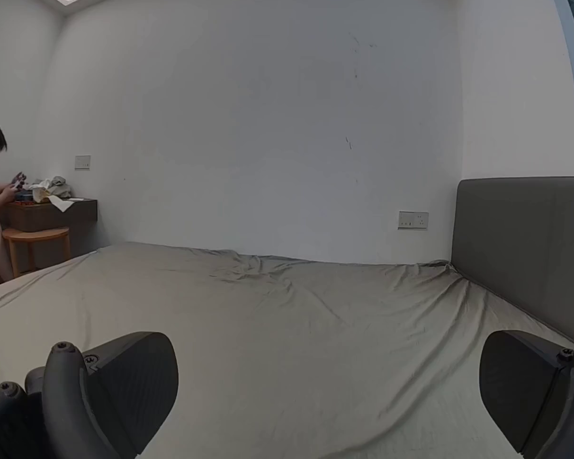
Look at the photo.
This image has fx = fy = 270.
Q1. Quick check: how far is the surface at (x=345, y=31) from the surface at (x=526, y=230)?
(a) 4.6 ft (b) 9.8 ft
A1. a

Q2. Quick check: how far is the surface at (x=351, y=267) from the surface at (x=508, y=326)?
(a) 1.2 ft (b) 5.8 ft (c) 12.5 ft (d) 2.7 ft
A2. d

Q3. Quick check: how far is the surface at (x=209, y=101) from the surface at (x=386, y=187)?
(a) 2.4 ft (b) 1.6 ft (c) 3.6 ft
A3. c

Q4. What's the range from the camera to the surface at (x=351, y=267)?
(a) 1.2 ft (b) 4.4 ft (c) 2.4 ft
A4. b

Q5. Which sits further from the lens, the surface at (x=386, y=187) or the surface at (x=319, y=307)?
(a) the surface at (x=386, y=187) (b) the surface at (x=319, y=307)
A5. a

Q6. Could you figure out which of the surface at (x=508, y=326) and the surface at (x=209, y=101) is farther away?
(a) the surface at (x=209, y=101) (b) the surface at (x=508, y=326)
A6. a

